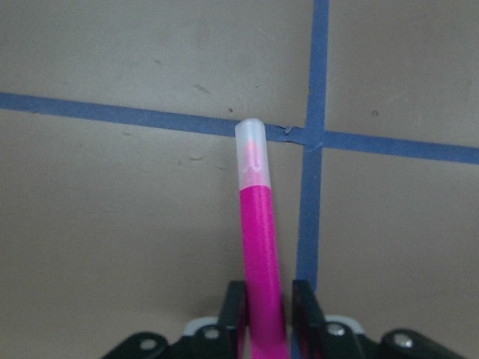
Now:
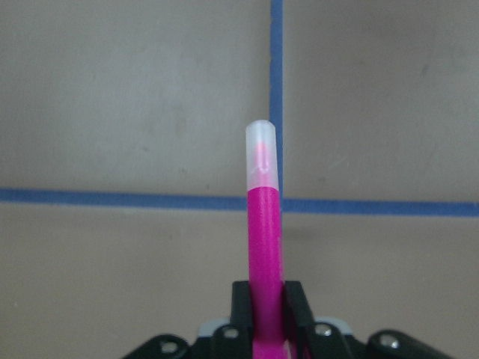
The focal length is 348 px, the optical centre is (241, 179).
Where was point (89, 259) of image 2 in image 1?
[71, 180]
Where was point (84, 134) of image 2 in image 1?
[86, 39]
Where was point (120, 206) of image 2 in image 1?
[118, 122]
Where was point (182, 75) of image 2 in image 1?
out of view
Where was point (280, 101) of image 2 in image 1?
[325, 24]
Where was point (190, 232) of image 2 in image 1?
[204, 159]
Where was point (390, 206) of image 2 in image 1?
[460, 152]
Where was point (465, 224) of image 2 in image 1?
out of view
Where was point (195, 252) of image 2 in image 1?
[209, 183]
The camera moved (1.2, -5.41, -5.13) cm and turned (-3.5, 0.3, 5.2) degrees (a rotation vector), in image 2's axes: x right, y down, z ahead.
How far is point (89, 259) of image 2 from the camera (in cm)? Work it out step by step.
Same point in image 1: (71, 180)
Lens distortion: small
Corrected for the turn = (71, 180) rotated by (3.5, -0.3, -5.2) degrees = (69, 174)
Parallax in y = 174 - 259 = -85 px
Pixels from centre = 174 - 179 = -5 px
Depth = (focal length * move down - pixels from centre * move ahead) / parallax = (348 * (-5.41) - (-5) * (-5.13)) / (-85) = (-1882.68 - 25.65) / (-85) = -1908.33 / (-85) = 22.5 cm
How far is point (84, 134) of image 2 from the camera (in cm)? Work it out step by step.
Same point in image 1: (86, 39)
Lens distortion: small
Corrected for the turn = (86, 39) rotated by (3.5, -0.3, -5.2) degrees = (66, 29)
Parallax in y = 29 - 134 = -105 px
Pixels from centre = 29 - 179 = -150 px
Depth = (focal length * move down - pixels from centre * move ahead) / parallax = (348 * (-5.41) - (-150) * (-5.13)) / (-105) = (-1882.68 - 769.5) / (-105) = -2652.18 / (-105) = 25.3 cm
